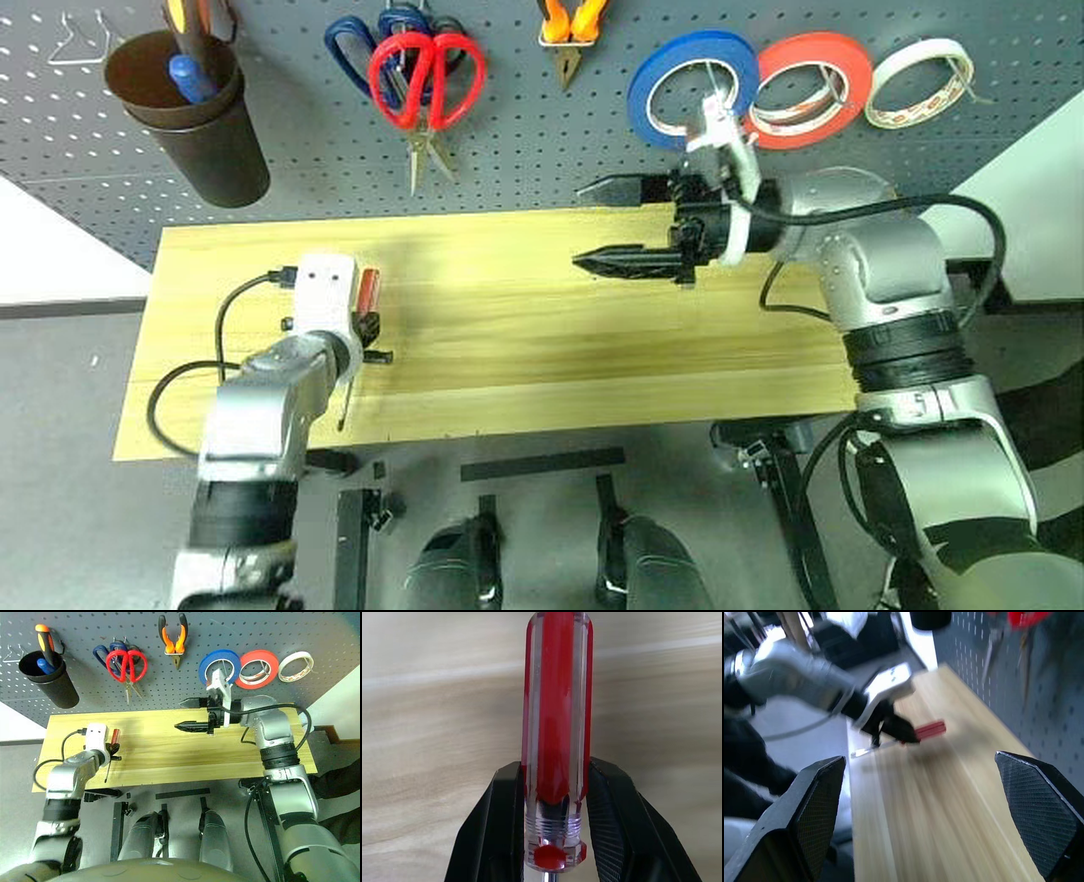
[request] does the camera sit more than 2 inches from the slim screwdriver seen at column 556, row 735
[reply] Yes
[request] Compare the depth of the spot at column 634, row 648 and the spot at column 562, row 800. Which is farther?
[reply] The spot at column 634, row 648
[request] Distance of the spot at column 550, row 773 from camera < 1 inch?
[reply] No
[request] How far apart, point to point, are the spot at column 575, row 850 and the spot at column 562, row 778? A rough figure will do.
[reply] About 1 inch
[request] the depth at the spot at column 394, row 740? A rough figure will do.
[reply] About 5 inches
